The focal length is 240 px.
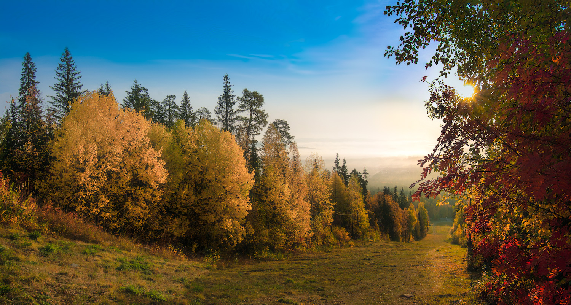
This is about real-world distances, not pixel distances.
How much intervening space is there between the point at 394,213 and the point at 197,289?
57.8m

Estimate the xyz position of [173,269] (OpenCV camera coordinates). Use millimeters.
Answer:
(-6557, 6892, 14039)

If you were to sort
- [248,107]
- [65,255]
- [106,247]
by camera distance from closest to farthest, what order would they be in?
1. [65,255]
2. [106,247]
3. [248,107]

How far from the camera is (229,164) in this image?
21.6 meters

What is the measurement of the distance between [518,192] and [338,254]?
28.7 meters

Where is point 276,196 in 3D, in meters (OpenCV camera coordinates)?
(-0.96, 4.75, 25.61)

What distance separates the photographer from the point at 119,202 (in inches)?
731

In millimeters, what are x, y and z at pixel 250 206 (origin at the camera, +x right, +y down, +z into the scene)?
(-3180, 4918, 21844)

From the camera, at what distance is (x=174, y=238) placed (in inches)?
816

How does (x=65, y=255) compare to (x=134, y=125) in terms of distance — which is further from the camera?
(x=134, y=125)

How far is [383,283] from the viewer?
52.6 feet

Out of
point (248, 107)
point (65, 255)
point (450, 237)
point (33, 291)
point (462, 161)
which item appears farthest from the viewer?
point (450, 237)

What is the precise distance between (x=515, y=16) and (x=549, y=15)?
0.67m

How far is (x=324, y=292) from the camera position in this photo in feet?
43.6

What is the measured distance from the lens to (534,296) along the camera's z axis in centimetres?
286

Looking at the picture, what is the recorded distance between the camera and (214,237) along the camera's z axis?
70.5 feet

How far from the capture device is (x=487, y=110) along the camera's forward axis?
3.78 m

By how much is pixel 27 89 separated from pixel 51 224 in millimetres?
33632

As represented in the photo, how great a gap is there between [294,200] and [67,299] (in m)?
22.2

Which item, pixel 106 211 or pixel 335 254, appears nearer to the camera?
pixel 106 211

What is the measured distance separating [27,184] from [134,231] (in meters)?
9.10

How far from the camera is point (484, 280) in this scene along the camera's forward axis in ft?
38.9

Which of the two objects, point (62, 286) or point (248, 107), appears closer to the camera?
point (62, 286)
